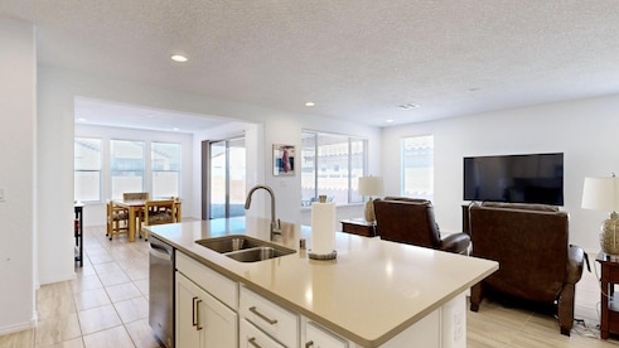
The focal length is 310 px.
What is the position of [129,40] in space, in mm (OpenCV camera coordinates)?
(-1650, -1216, 2831)

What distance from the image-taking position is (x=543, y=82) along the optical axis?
13.5 ft

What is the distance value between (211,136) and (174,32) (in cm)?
549

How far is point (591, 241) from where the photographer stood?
4973mm

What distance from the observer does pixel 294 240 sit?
80.9 inches

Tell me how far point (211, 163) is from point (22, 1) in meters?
6.10

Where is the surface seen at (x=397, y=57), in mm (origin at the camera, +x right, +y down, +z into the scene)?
(908, -1205, 3263)

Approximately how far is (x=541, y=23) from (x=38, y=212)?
207 inches

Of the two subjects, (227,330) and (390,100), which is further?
(390,100)

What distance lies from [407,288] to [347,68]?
114 inches

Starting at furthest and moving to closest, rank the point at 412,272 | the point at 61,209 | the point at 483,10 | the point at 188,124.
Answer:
1. the point at 188,124
2. the point at 61,209
3. the point at 483,10
4. the point at 412,272

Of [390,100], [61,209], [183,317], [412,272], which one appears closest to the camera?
[412,272]

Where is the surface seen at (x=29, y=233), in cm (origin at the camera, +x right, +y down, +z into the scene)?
(-228, 49, 250)

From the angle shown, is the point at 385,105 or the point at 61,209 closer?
the point at 61,209

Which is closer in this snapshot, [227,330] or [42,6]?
[227,330]

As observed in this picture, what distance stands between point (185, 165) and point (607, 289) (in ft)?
28.6

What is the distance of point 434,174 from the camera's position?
6900 millimetres

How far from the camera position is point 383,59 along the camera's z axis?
10.9ft

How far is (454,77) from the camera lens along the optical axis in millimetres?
3922

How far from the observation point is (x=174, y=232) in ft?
7.58

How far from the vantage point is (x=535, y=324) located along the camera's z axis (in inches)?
106

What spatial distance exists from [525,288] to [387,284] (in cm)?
220

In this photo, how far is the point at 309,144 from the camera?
6739mm
